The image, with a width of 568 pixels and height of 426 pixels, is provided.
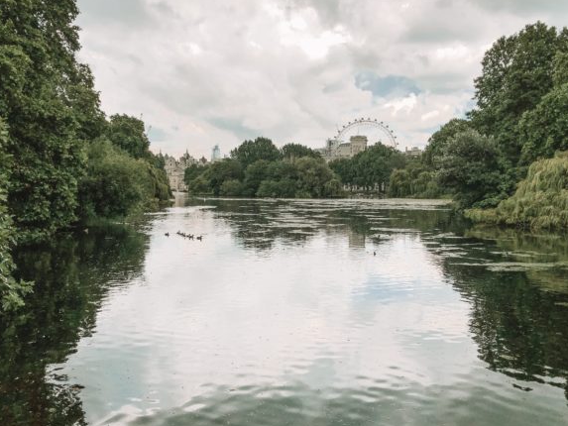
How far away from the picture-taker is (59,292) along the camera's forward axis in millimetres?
16321

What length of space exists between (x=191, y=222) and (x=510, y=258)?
32442mm

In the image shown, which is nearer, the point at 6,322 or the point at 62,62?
the point at 6,322

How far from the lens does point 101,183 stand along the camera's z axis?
38.5m

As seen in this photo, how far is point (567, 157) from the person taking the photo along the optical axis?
37765mm

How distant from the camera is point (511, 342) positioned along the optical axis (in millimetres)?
11245

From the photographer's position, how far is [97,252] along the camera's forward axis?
26.3 metres

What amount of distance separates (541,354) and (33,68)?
2502 cm

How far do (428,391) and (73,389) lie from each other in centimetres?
641

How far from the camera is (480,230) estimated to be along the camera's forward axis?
3889 centimetres

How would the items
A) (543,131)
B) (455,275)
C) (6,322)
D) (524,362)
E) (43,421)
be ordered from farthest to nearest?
1. (543,131)
2. (455,275)
3. (6,322)
4. (524,362)
5. (43,421)

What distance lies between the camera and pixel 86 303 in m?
15.0

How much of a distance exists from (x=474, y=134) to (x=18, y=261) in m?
42.4

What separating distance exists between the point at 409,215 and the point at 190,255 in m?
38.4

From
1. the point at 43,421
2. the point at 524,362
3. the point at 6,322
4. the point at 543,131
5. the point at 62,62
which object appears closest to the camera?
the point at 43,421

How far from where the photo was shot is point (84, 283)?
18.0 meters

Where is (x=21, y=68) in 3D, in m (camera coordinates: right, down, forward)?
(-11.17, -6.13, 20.80)

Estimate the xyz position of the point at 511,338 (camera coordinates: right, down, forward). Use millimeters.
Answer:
(5530, 3044, 11509)

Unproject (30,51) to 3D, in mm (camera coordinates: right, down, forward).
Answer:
(-12248, -7815, 23617)

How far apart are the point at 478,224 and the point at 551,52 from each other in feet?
69.7

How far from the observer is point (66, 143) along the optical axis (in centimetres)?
2410

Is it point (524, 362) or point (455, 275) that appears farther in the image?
point (455, 275)

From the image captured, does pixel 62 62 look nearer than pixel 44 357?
No
